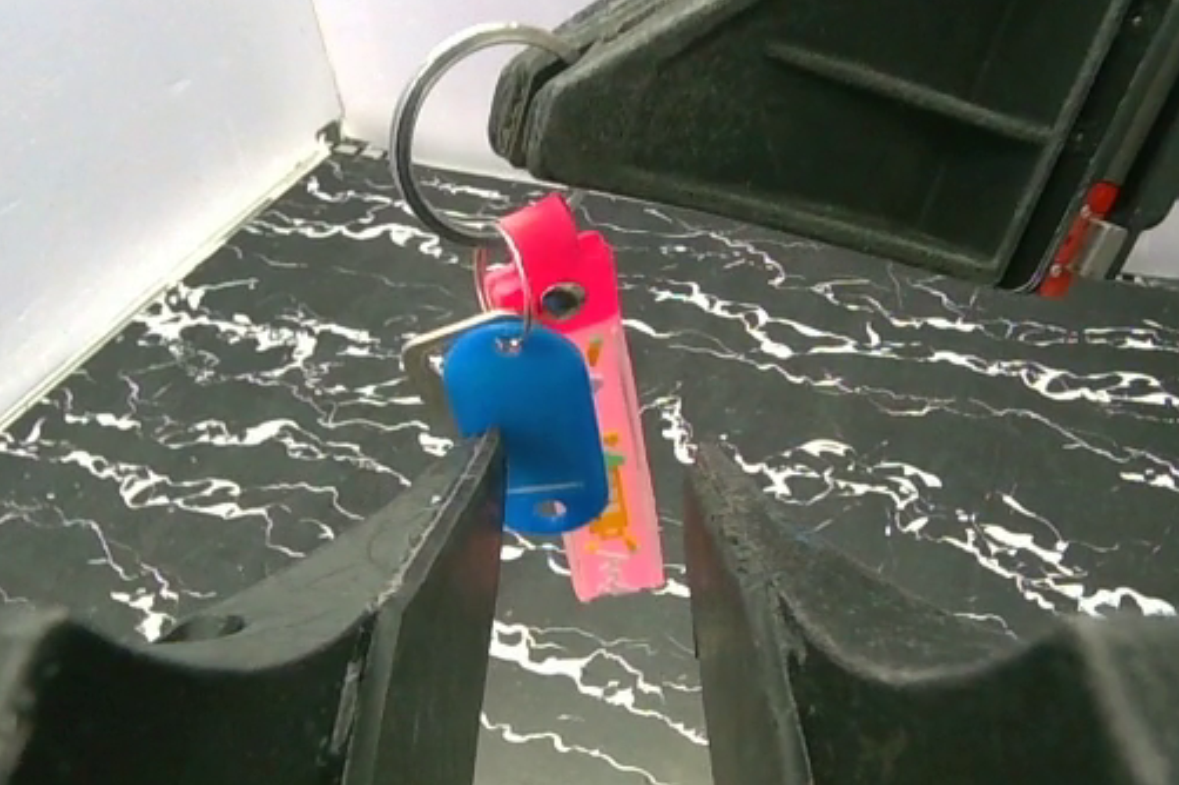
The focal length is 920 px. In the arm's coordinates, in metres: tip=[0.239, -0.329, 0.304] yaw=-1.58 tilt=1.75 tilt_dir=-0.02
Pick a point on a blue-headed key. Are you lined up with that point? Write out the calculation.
Blue-headed key: pixel (515, 377)
Spot straight below the gripper: (589, 466)
Error right in the image ≈ -0.009 m
Error up in the image ≈ -0.003 m
Image right, in the arm's axes = (cos(yaw), sin(yaw)) = (cos(-1.58), sin(-1.58)) = (-0.009, -1.000)
Image up, in the arm's axes = (-sin(yaw), cos(yaw)) = (1.000, -0.009)
Move = error right * image right + error up * image up = -0.009 * (-0.009, -1.000) + (-0.003) * (1.000, -0.009) = (-0.003, 0.009) m
New position = tip + move = (0.239, -0.329) + (-0.003, 0.009) = (0.236, -0.320) m
Length of the move = sqrt((-0.003)^2 + 0.009^2) = 0.009 m
Lined up (within 0.02 m)? 0.009 < 0.02, so yes
